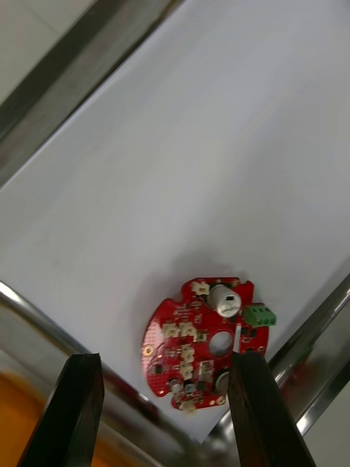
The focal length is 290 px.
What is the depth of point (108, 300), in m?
0.19
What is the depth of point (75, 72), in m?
0.15
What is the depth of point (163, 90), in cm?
18.4
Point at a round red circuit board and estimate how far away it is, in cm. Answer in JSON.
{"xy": [204, 343], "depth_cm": 18.6}
